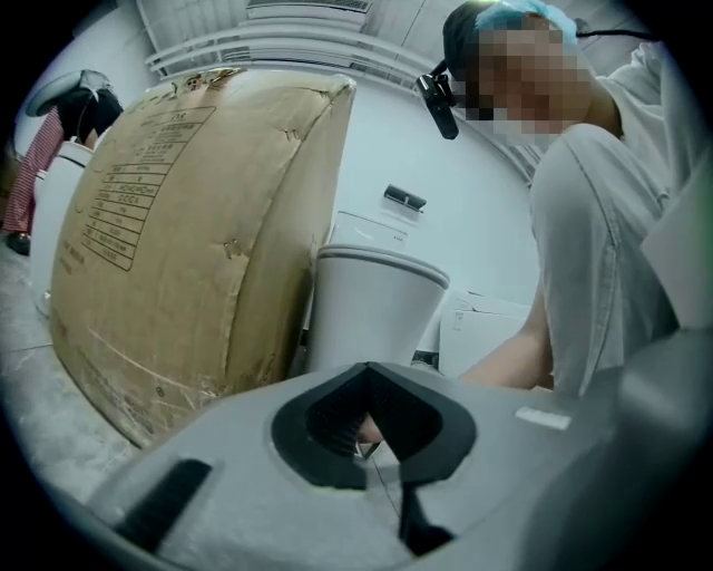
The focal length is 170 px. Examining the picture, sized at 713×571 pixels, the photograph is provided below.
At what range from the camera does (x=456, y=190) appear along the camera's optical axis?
1.283 meters

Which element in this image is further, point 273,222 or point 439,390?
point 273,222

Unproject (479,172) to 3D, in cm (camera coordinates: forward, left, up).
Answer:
(141.9, -127.7, 118.1)

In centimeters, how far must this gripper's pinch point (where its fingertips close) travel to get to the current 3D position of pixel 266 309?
14.5

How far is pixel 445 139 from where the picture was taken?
133.6 centimetres

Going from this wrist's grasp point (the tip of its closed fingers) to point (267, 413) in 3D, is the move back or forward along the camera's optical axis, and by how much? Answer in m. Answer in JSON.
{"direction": "back", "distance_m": 0.058}

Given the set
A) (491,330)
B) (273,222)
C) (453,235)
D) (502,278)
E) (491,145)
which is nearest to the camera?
(273,222)

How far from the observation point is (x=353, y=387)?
0.294 ft

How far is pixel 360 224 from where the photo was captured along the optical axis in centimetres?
76.7

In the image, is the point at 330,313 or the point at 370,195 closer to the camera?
the point at 330,313

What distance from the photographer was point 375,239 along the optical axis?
0.780m

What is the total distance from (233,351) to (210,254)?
86 millimetres

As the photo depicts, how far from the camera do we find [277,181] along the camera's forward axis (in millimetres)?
131

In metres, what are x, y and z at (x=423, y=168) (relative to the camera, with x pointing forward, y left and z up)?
(1.210, -0.515, 0.936)

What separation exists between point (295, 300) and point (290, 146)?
0.297 m

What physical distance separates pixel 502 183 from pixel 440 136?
3.261ft

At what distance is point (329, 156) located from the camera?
0.820 ft

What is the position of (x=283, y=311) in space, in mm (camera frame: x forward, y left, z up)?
(272, 136, -54)

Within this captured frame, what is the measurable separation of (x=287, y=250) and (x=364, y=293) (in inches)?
6.52

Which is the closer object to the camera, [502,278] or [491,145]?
[502,278]

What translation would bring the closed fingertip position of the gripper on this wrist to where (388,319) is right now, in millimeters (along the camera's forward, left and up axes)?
(220, -44, -25)

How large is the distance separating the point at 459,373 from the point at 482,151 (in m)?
2.449

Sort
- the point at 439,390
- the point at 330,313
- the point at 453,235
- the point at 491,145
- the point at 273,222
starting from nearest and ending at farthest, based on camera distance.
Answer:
the point at 439,390 → the point at 273,222 → the point at 330,313 → the point at 453,235 → the point at 491,145

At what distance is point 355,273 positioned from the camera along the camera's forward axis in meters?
0.318

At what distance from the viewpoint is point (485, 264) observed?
1.300 m

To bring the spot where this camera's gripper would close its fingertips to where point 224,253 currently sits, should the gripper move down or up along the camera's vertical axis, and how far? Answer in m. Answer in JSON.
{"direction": "up", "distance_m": 0.075}

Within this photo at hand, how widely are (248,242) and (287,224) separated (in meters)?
0.070
